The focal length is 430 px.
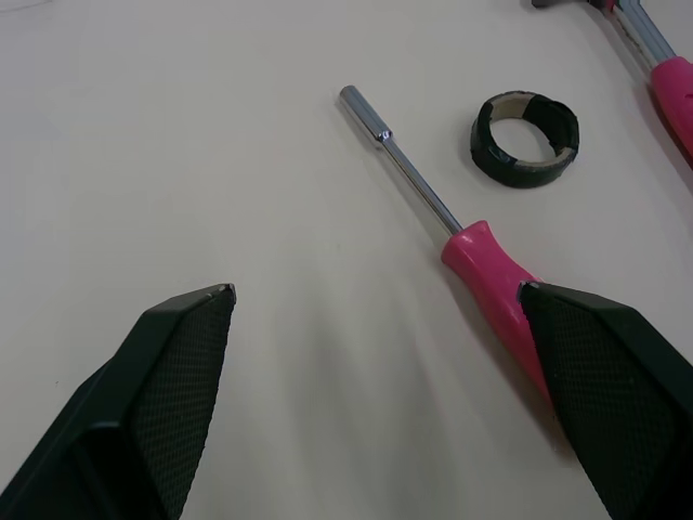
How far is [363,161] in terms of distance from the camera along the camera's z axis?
0.193 meters

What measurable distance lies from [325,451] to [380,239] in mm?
83

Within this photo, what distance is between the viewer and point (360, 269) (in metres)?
0.171

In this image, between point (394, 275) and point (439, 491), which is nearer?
point (439, 491)

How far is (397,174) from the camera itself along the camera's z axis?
0.188 m

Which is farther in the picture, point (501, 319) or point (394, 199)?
point (394, 199)

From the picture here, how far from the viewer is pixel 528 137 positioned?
0.191 metres

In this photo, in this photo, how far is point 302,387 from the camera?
0.502 feet

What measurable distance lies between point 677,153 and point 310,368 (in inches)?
7.19

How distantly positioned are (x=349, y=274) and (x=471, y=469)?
0.081 m

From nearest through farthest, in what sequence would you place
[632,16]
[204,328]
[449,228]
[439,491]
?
[204,328]
[439,491]
[449,228]
[632,16]

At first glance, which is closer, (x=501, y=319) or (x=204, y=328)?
(x=204, y=328)

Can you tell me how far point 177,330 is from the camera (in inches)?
2.73

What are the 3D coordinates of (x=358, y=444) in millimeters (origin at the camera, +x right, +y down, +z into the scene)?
(5, 61, 143)

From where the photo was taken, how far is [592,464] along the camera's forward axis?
7.3 centimetres

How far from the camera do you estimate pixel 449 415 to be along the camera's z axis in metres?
0.143

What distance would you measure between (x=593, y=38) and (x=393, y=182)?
0.448 feet

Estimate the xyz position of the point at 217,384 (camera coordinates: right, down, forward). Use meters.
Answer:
(-0.028, 0.026, 0.093)

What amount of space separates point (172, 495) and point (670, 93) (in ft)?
0.752

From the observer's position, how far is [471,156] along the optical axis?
0.614ft

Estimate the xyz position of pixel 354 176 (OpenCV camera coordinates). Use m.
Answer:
(0.005, -0.039, 0.190)

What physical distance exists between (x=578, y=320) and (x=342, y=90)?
15.5 cm

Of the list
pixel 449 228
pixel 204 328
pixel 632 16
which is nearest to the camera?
pixel 204 328
